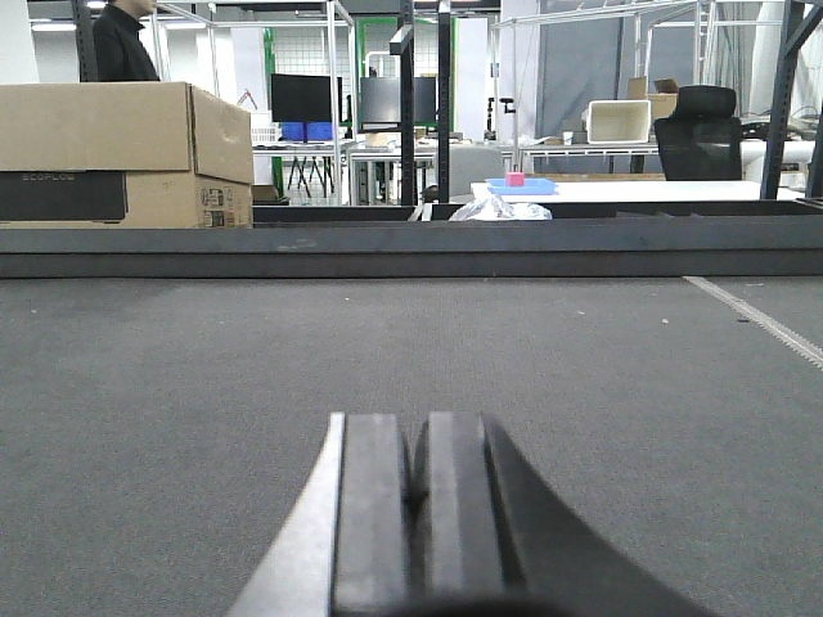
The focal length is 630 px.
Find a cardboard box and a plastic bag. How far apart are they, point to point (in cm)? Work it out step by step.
Cardboard box: at (161, 151), depth ≈ 93.6 cm
Plastic bag: at (490, 208), depth ≈ 164.3 cm
Offset across the image ≈ 57.1 cm
Depth offset = 164.3 − 93.6 = 70.7 cm
Straight-line distance = √(offset across the image² + depth offset²) = √(57.1² + 70.7²) = 90.9 cm
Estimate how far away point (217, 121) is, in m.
1.011
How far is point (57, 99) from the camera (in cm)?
93.0
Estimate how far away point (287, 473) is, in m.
0.427
